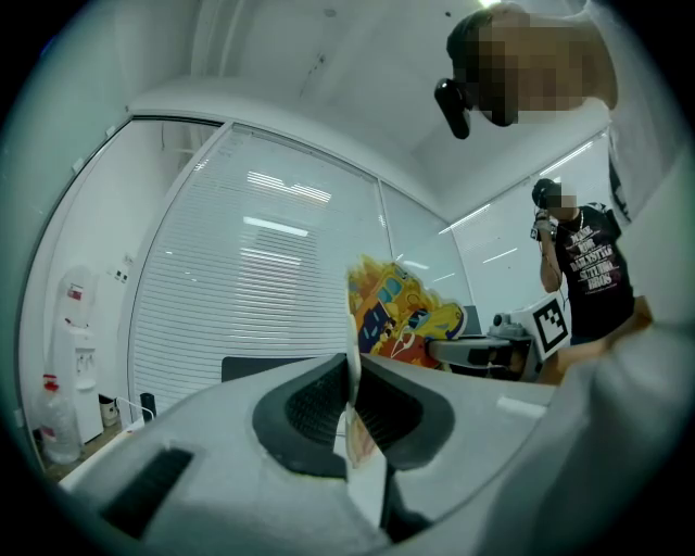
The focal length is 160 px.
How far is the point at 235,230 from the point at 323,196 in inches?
22.04

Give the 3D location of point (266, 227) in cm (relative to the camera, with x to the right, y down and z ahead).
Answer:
(-37.7, -22.3, 70.1)

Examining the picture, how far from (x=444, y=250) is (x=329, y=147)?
1504 millimetres

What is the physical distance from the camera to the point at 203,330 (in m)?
0.45

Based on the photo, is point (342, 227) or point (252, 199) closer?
point (252, 199)

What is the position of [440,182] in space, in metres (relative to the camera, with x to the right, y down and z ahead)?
(1.372, -1.372, 2.053)

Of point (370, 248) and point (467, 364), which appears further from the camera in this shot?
point (370, 248)

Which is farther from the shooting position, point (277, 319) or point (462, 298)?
point (462, 298)

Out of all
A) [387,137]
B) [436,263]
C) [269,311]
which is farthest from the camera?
[387,137]

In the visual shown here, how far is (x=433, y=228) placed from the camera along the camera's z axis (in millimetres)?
1640

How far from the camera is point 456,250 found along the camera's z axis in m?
1.82

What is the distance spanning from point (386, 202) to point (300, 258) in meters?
0.95

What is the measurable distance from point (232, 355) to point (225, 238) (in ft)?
1.53

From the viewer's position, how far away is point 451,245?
1761 millimetres

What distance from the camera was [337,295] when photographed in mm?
774

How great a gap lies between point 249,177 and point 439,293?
1.57m

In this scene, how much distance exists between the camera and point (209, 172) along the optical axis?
23.98 inches

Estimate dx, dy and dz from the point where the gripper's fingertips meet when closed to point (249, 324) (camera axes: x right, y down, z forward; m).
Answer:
(-0.373, 0.128, 0.432)

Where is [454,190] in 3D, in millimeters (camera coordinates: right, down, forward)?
(1470, -1170, 1877)

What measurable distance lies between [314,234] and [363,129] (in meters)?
1.88

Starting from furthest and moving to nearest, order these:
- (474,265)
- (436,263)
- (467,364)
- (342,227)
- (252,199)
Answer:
(474,265) → (436,263) → (342,227) → (252,199) → (467,364)

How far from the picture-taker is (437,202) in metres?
1.97

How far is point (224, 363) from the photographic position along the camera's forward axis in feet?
1.40

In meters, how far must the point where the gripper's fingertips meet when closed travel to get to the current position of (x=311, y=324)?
0.60

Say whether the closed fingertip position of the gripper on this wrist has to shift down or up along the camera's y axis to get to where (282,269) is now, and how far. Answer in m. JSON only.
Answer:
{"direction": "up", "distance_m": 0.077}

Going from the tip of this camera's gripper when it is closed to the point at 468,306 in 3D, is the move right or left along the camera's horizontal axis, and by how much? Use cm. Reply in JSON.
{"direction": "right", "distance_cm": 97.4}

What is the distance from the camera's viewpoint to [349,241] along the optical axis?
93.3 centimetres
